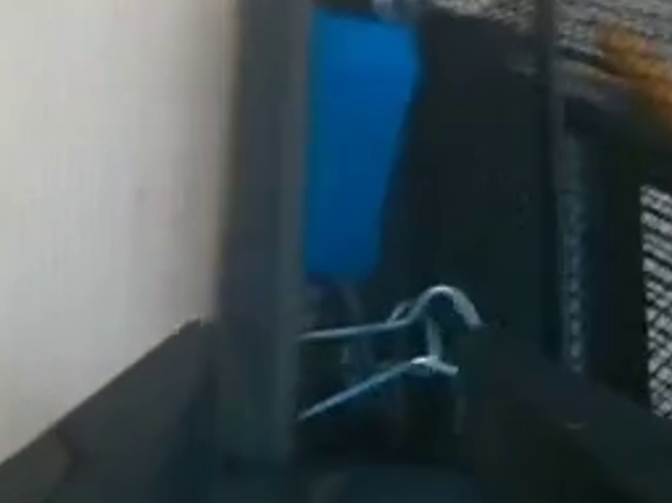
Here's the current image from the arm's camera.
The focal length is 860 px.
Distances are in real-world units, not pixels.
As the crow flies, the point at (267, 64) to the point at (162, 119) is 2.4 centimeters.
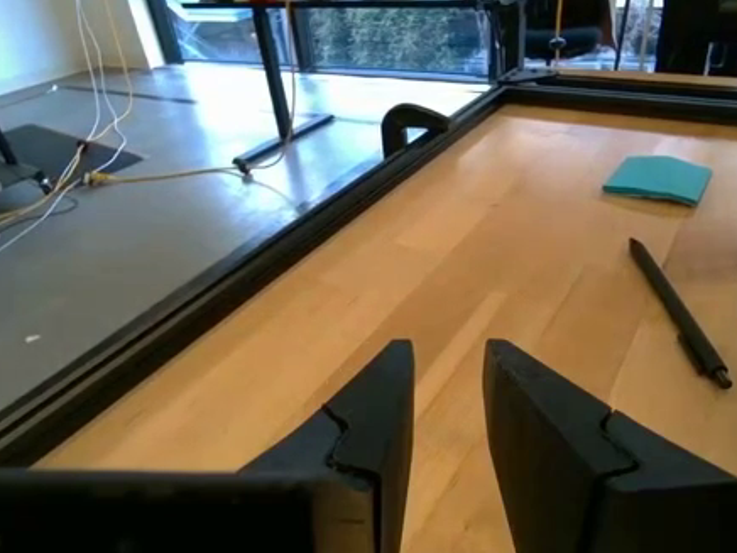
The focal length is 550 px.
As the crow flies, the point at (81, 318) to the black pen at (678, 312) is 197.0 centimeters.
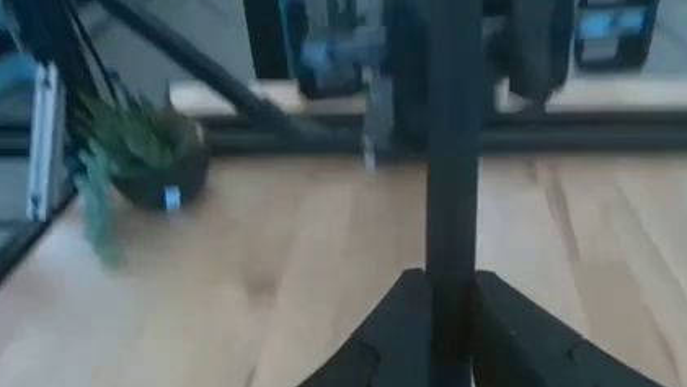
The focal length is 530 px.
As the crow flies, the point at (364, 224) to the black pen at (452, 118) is 40.4 centimeters.
